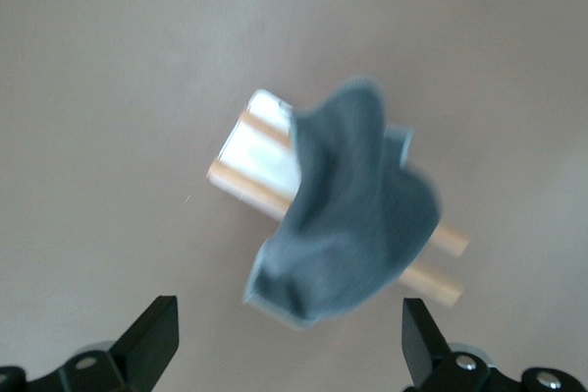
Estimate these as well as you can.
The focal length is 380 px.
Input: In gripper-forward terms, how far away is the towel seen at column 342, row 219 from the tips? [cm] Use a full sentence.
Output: The gripper's remaining advance to be level with the towel seen at column 342, row 219 is 12.2 cm.
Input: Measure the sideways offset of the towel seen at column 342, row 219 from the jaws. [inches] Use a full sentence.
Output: Compared with the fingertips, the towel seen at column 342, row 219 sits off to the side by 1.2 in right.
